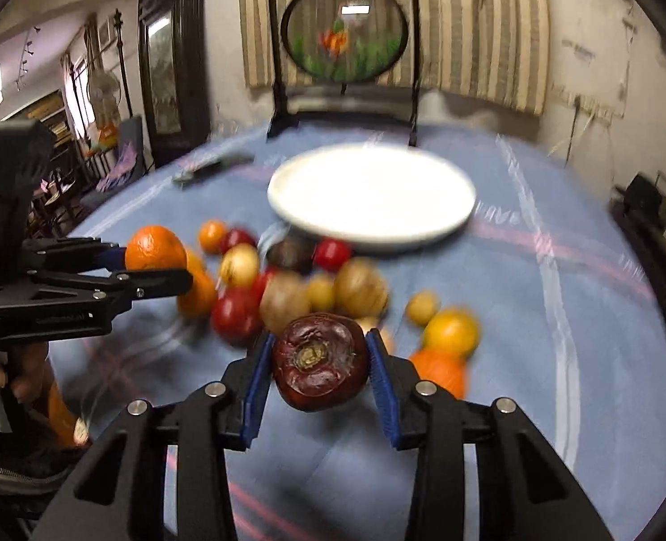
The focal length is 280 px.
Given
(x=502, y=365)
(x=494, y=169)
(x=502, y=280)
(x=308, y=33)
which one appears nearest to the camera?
(x=502, y=365)

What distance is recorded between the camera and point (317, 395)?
90mm

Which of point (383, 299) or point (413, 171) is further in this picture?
point (413, 171)

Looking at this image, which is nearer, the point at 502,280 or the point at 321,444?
the point at 321,444

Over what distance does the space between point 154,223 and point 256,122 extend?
134.7 centimetres

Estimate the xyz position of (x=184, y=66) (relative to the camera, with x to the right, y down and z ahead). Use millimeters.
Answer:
(-841, -1176, 1084)

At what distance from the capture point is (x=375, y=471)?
0.398 ft

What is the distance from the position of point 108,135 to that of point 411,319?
308.8 centimetres

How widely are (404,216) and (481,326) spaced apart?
0.160m

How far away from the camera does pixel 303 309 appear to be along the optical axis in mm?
176

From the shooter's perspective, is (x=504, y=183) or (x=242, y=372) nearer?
(x=242, y=372)

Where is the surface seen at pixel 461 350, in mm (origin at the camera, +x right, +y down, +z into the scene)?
(81, 50, 154)

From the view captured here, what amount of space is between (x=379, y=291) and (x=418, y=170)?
0.270m

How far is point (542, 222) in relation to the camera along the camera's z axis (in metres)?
0.291

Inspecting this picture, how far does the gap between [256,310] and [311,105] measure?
136.0 cm

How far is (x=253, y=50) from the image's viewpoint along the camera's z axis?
3.450 ft

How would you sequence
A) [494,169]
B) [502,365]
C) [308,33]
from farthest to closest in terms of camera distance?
[308,33]
[494,169]
[502,365]

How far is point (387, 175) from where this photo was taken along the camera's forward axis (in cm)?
38.9

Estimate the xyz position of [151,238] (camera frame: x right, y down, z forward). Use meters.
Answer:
(-0.112, -0.019, 0.143)

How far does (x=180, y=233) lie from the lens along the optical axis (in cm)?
31.1

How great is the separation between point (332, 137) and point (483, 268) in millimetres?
467

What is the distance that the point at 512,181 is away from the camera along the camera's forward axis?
0.381 m

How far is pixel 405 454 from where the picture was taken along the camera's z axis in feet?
0.421
